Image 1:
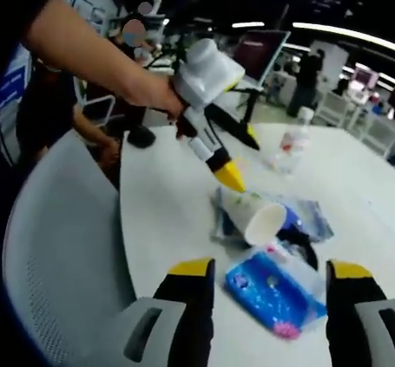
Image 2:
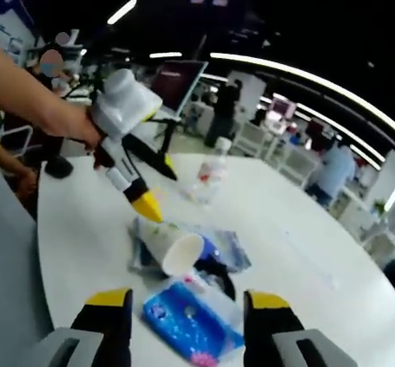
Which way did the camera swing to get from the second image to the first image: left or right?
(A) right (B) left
(B) left
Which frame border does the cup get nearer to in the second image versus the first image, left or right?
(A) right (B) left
(B) left
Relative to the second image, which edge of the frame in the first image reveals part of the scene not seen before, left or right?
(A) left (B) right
(A) left
